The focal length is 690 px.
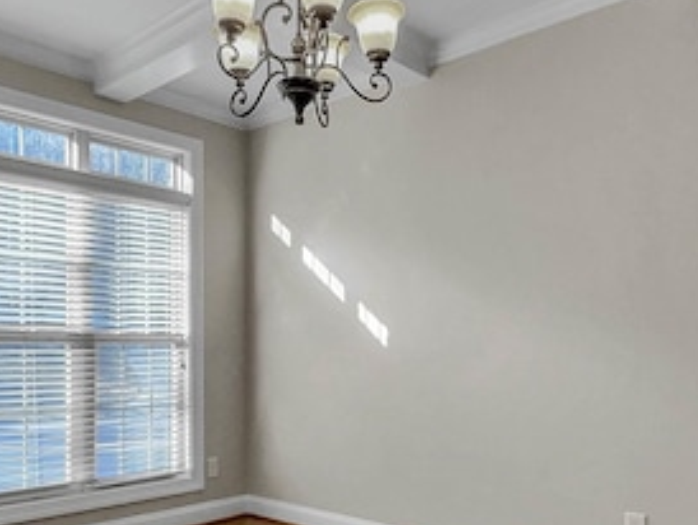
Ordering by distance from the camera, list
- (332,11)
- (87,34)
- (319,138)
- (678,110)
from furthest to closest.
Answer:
(319,138), (87,34), (678,110), (332,11)

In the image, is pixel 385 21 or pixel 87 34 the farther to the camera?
pixel 87 34

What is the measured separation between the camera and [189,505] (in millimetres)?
4439

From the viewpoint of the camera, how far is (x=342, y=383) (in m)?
4.31

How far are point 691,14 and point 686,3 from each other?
0.05 metres

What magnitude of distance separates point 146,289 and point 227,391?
95 centimetres

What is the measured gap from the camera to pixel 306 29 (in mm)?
2446

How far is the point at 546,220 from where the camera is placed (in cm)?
353

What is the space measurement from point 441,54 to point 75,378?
111 inches

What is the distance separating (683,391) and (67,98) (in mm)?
3595

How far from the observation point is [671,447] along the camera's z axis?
3.04 m

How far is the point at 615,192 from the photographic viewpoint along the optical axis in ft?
10.9

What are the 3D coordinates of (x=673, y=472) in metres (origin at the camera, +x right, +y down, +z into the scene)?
(1.40, 0.92, 3.02)

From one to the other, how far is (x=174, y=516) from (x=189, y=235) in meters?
1.86

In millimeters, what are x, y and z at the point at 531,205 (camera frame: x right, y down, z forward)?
(907, -274, 3589)

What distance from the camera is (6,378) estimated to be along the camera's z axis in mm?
3671

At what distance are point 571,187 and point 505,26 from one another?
927 millimetres

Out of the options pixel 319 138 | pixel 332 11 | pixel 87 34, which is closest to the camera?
pixel 332 11

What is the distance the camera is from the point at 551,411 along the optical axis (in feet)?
11.2

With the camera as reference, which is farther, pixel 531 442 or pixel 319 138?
pixel 319 138

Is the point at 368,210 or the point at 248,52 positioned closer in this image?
the point at 248,52

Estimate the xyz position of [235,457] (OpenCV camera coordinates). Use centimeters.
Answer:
(-82, 141, 481)

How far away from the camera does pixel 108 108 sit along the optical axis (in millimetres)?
4254
